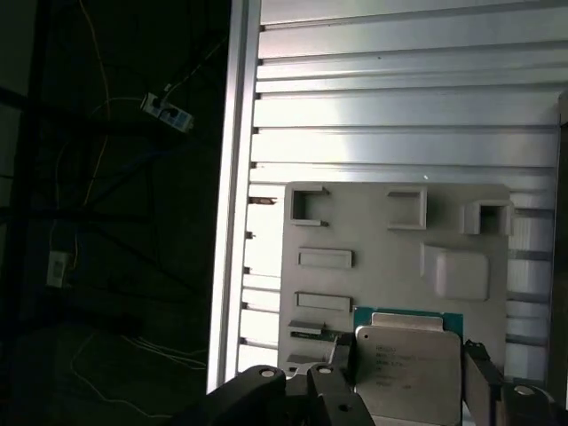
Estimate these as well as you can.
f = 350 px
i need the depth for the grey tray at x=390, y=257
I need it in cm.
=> 34.3
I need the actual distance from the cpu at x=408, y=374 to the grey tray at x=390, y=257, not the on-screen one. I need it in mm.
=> 202
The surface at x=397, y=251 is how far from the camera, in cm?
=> 34.2
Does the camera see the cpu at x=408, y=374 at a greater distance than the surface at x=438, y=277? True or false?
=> False.
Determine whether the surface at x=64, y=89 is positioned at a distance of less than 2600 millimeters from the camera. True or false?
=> True.
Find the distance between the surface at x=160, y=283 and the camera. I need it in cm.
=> 127.4
